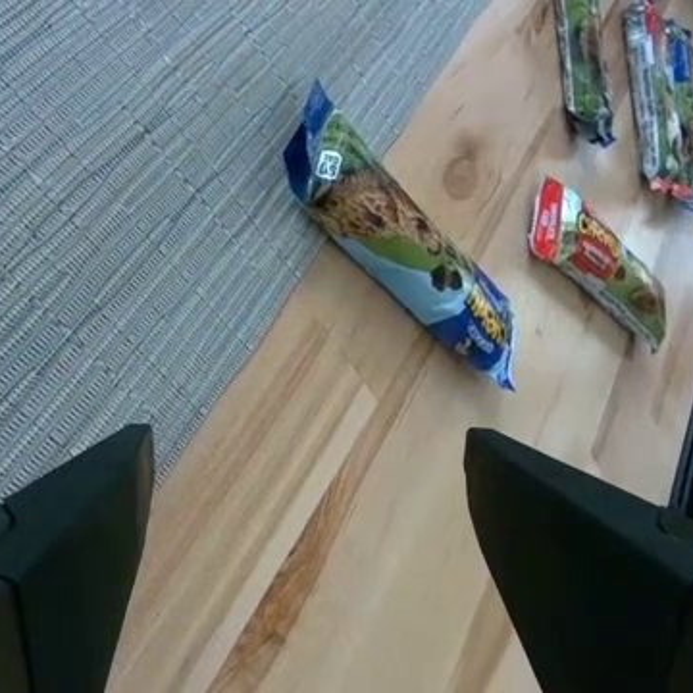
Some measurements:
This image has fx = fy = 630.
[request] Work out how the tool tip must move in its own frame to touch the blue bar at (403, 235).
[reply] right by 3.4 cm, then up by 2.2 cm, then forward by 10.4 cm
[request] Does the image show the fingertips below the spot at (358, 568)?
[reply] no
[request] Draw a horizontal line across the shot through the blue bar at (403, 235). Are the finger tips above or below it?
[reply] below
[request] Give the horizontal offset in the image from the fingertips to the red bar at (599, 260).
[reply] right by 14.9 cm
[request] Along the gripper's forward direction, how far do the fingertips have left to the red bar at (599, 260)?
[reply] about 19.5 cm
